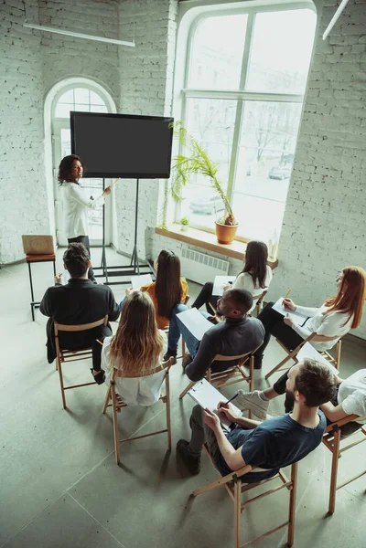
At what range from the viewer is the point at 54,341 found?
2.91 m

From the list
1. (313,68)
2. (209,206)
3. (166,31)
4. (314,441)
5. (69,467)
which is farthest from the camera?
(209,206)

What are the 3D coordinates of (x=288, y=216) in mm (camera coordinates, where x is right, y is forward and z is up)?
(1214, 4387, 657)

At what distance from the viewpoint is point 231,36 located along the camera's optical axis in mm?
4629

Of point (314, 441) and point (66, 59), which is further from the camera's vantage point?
point (66, 59)

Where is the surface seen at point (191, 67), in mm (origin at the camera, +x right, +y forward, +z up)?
(113, 4977, 2701)

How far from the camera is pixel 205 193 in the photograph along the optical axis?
5336 mm

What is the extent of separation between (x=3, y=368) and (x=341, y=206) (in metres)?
3.64

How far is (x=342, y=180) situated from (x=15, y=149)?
3960 mm

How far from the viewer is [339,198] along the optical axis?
3.98 m

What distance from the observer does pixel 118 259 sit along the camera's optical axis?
5.80 m

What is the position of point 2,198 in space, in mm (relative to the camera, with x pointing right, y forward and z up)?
(-2351, 4969, 982)

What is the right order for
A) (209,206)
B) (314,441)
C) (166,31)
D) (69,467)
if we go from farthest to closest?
(209,206) > (166,31) > (69,467) > (314,441)

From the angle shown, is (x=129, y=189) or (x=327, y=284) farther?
(x=129, y=189)

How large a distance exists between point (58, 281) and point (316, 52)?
328cm

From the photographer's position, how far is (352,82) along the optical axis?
11.8ft

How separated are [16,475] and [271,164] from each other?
160 inches

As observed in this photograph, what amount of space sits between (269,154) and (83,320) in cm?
316

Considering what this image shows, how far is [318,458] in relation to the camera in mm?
2725

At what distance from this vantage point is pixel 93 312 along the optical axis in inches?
109

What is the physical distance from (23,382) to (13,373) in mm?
171

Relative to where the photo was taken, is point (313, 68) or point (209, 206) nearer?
point (313, 68)

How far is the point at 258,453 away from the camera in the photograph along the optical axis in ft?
5.66
